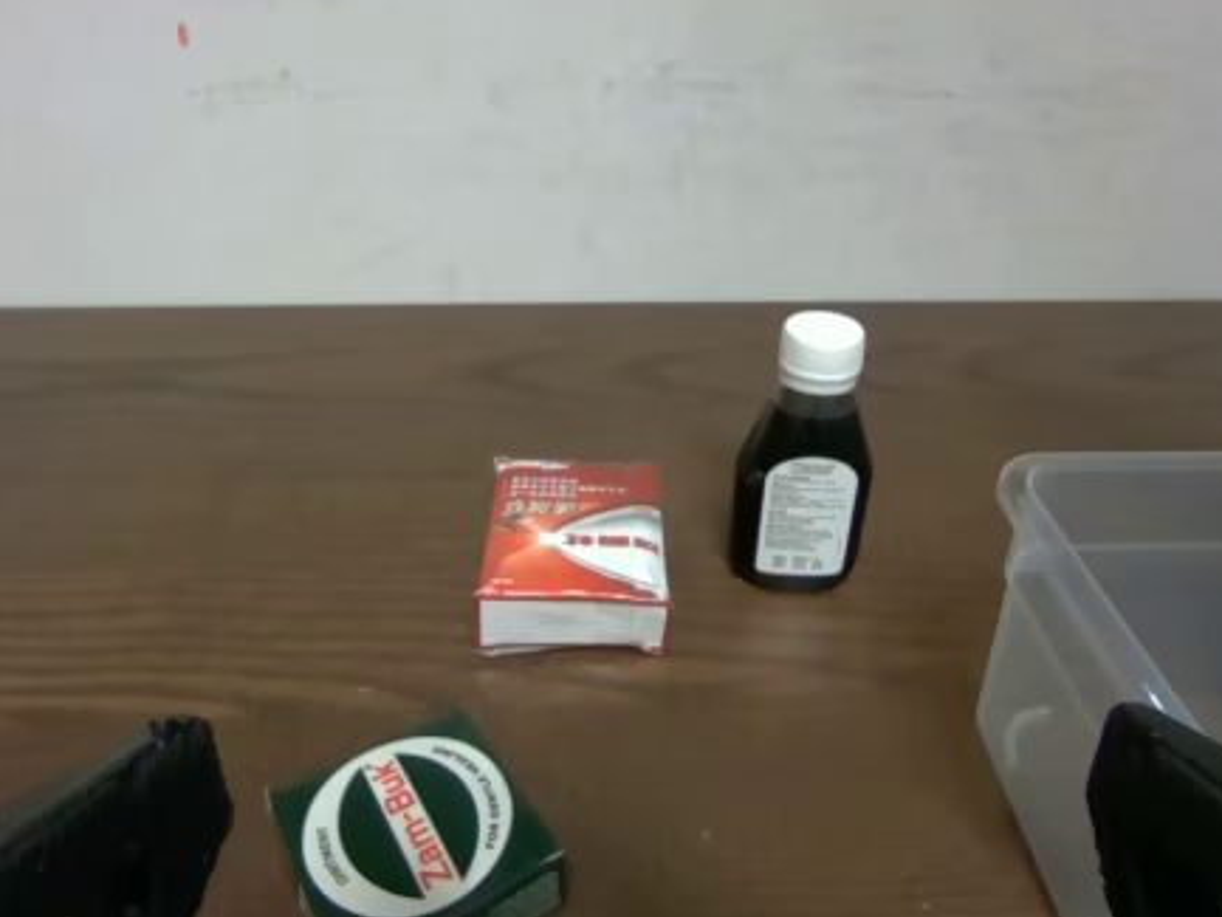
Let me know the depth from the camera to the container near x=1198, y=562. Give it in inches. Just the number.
11.3

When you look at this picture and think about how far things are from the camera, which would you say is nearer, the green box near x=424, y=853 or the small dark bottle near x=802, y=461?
green box

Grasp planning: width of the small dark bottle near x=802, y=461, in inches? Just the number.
1.9

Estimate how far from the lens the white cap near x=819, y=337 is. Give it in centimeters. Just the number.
32.6

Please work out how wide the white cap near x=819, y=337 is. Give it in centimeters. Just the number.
2.9

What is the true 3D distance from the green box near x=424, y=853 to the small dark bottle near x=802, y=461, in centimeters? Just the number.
18.4

